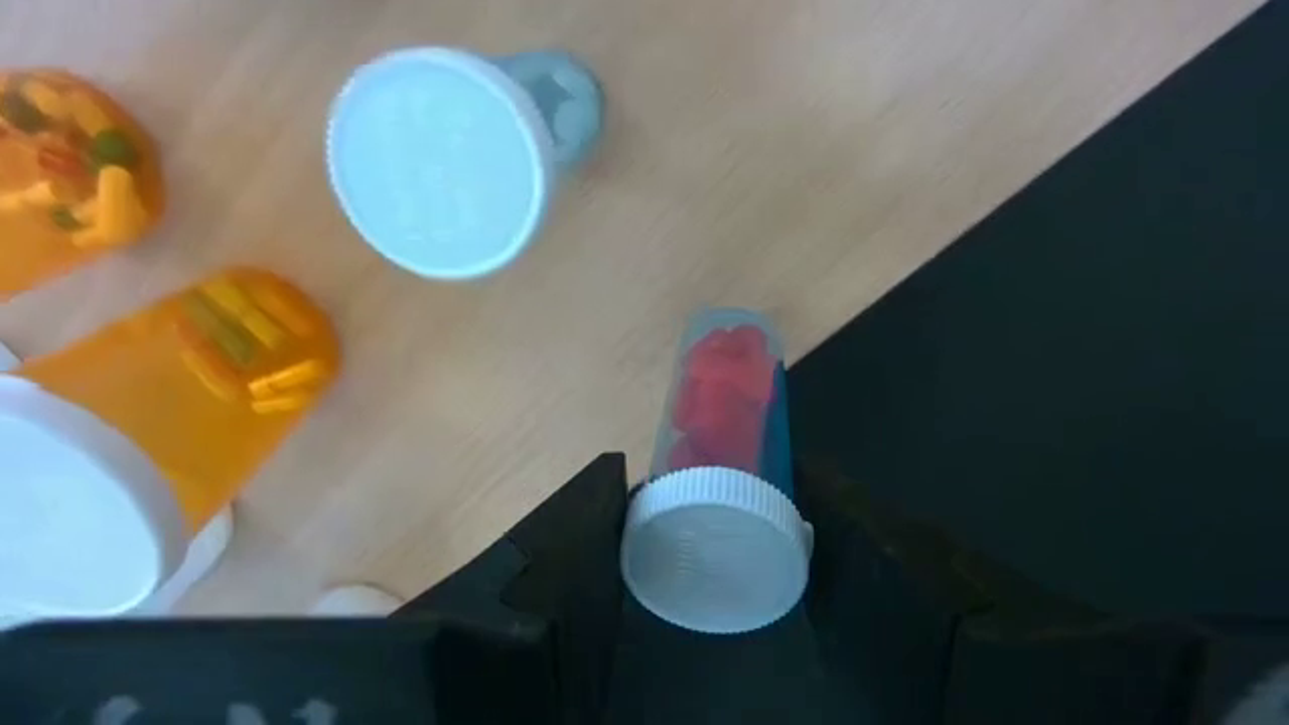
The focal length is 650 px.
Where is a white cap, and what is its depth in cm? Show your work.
Location: (718, 536)
Edge pixels: (623, 537), (808, 563)
Apparent size = √((808 − 623)² + (563 − 537)²) = 187 px
Physical size ≈ 2.5 cm
Depth = focal length × physical size ÷ apparent size = 650 × 2.5 ÷ 187 = 8.7 cm
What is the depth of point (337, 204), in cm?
14.2
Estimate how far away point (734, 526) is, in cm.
8.5
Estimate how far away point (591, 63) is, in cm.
12.5
